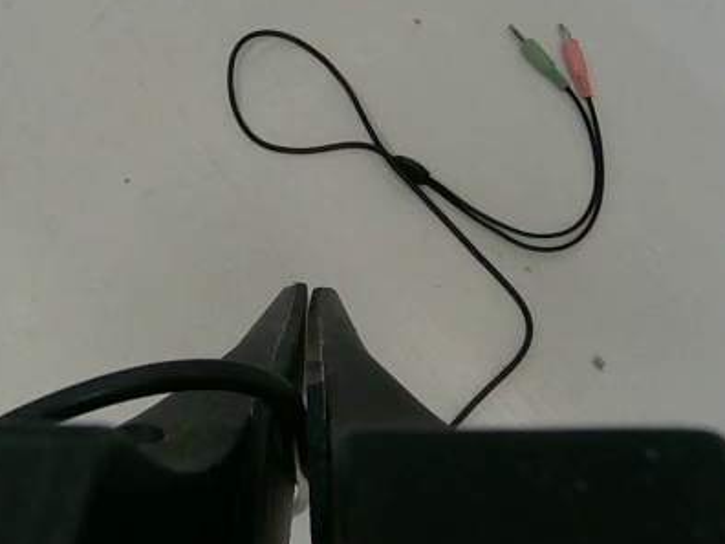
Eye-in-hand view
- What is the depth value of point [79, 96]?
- Point [79, 96] sits about 41.5 cm away.
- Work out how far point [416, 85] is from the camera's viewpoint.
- 39.1 cm or so.
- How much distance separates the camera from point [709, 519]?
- Roughly 3.2 cm.
